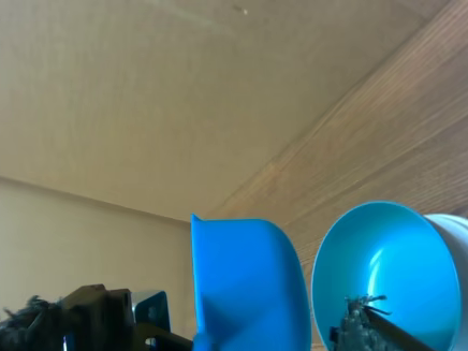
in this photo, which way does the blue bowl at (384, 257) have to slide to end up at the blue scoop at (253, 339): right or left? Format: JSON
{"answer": "left"}
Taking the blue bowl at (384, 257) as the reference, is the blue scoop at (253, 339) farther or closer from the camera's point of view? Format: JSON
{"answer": "closer"}
